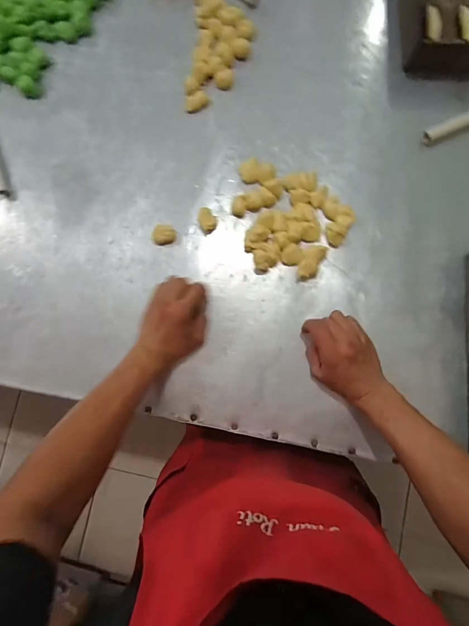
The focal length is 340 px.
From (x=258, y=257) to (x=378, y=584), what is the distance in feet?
1.402

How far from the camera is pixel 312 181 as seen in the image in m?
0.575

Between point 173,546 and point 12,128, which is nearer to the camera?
point 173,546

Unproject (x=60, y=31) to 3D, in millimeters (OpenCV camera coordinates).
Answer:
(-321, -520, 632)

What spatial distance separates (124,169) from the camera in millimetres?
600

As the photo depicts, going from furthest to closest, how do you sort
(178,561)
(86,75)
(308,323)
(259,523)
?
1. (86,75)
2. (308,323)
3. (259,523)
4. (178,561)

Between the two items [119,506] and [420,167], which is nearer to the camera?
[420,167]

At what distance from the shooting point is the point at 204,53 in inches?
23.90

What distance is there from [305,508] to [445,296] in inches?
16.40

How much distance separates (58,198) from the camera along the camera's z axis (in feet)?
1.983

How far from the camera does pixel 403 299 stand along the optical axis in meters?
0.553

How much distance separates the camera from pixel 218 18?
1.960ft

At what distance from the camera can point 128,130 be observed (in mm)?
615

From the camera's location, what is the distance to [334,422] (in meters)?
0.551

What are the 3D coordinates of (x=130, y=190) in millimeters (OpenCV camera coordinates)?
(-180, -213, 594)

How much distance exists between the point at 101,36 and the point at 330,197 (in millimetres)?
539

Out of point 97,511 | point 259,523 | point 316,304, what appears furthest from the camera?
point 97,511

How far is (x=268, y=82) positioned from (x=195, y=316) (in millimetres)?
439

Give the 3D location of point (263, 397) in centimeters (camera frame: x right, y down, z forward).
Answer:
(4.7, 13.6, 55.5)

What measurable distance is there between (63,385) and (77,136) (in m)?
0.442

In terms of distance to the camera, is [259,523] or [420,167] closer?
[259,523]

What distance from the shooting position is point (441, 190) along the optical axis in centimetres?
57.5

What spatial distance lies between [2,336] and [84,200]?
0.265 m
